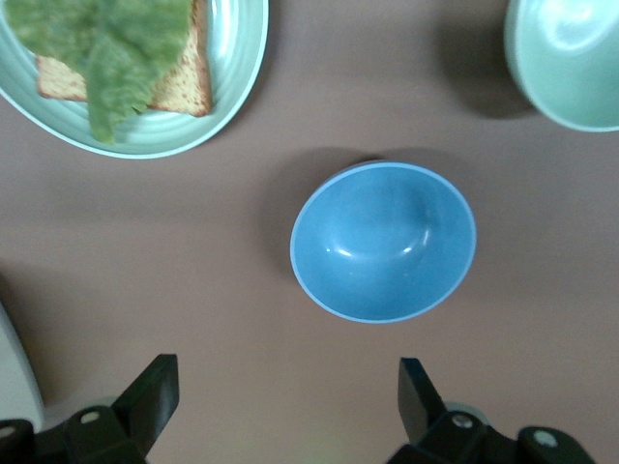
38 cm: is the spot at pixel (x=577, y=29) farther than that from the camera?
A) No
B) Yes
A
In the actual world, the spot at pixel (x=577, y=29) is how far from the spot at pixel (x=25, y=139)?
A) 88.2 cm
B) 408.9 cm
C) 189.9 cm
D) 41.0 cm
D
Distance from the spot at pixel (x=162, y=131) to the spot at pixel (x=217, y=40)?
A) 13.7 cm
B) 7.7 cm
B
